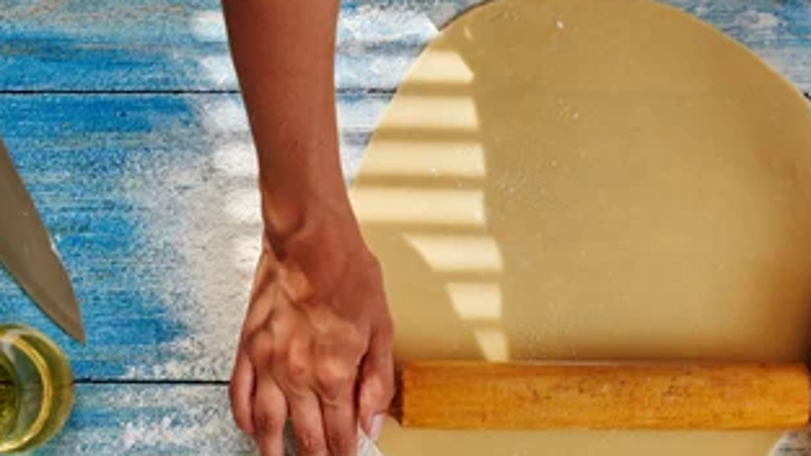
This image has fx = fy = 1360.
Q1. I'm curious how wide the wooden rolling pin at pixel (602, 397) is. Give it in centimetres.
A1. The wooden rolling pin at pixel (602, 397): about 3.8 centimetres.

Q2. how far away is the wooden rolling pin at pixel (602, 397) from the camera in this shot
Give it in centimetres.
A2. 75.9 centimetres.

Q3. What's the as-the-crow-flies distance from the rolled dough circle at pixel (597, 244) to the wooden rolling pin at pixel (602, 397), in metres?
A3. 0.102 metres or so.

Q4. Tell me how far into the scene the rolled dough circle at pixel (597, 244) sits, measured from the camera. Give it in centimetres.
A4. Roughly 80.8 centimetres.

